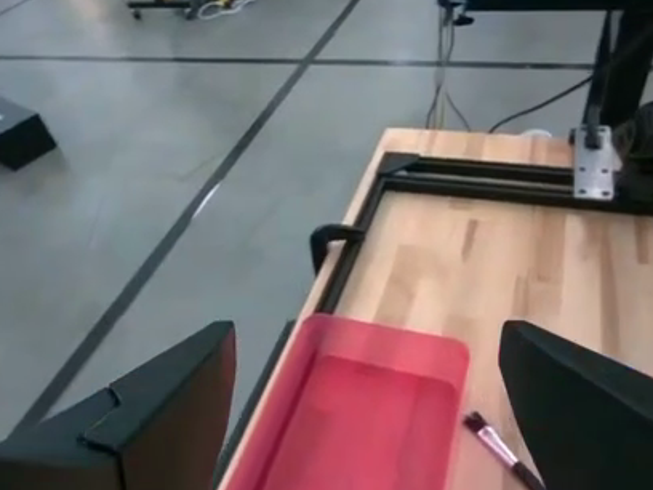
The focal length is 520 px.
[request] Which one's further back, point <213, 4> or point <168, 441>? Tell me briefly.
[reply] Point <213, 4> is farther.
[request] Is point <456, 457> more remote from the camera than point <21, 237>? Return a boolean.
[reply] False
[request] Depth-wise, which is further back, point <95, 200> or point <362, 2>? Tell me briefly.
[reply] The more distant is point <362, 2>.
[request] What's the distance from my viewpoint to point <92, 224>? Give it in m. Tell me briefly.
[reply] Maybe 2.38 m.
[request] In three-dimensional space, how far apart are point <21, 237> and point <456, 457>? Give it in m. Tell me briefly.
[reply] Straight line: 2.43 m.
